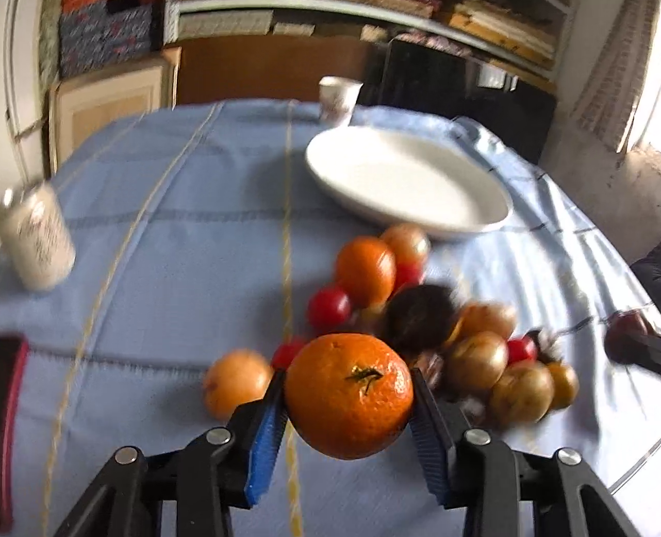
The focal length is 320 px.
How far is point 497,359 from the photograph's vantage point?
6.80 inches

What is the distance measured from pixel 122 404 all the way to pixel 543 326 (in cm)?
34.5

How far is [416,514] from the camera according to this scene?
12.4 cm

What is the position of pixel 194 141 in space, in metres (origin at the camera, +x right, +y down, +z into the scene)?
(-0.210, -0.199, 0.433)

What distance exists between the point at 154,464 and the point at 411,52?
56.30 inches

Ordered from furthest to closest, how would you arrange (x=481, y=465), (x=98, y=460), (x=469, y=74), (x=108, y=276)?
(x=469, y=74) → (x=108, y=276) → (x=98, y=460) → (x=481, y=465)

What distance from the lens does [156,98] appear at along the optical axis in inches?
39.97

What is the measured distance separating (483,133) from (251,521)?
2.561 ft

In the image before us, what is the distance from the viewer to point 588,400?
180 millimetres

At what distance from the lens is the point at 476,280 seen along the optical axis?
0.912ft

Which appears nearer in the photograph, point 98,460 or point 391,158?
point 98,460

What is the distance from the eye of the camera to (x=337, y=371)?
0.304 feet

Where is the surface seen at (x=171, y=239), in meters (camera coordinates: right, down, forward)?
(-0.146, -0.029, 0.265)

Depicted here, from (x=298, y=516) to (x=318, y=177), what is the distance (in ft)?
0.929

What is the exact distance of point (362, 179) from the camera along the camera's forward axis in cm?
37.6

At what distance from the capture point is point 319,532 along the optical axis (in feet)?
0.378

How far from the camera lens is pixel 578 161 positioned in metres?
1.220

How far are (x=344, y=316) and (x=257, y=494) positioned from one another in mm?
147

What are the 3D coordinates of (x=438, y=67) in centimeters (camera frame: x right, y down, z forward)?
(44.0, -87.6, 110.8)

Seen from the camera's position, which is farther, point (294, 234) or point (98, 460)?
point (294, 234)

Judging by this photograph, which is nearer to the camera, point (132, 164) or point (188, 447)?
point (188, 447)

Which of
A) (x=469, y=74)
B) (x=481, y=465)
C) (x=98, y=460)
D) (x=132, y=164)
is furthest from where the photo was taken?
(x=469, y=74)

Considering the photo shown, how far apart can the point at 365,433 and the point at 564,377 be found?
6.91 inches
